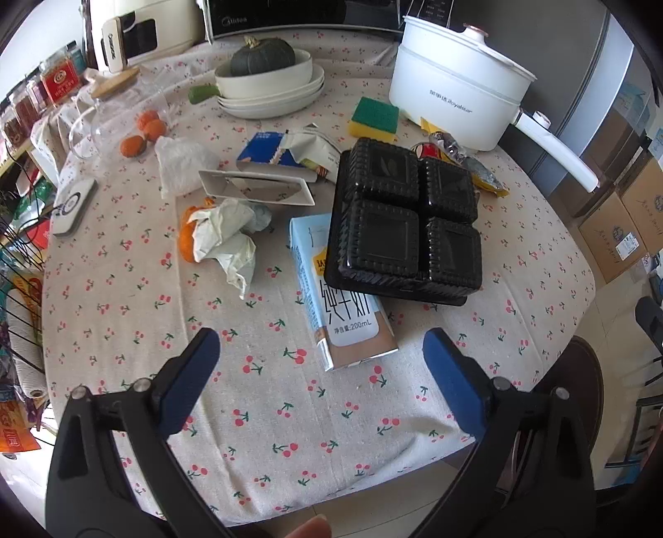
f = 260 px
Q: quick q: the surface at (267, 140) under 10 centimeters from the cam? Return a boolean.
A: False
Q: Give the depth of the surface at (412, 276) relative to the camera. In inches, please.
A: 5.7
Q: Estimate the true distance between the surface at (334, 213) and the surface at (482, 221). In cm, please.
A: 19.5
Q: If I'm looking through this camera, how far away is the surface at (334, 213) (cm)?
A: 17.8
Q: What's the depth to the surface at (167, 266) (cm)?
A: 21.0
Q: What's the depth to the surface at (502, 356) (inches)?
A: 6.7
